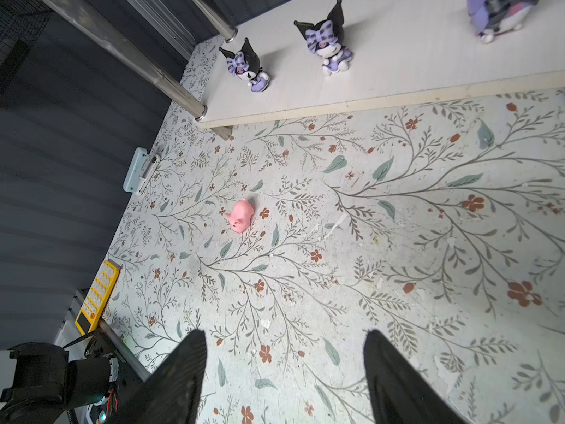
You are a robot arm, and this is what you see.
nearest pick (the point at (307, 258), the point at (460, 381)): point at (460, 381)
the point at (517, 172) distance from lens (centimetres): 20.5
the point at (223, 396) camera depth (centimetres): 29.8
the point at (307, 258) / the point at (441, 283) distance (centimetres): 13.8
nearest to cam (the point at (441, 283)|the point at (283, 222)): point at (441, 283)
the point at (391, 113) range from camera (centimetres): 28.9
the point at (223, 396) distance from the point at (391, 113) (centimetres): 38.6
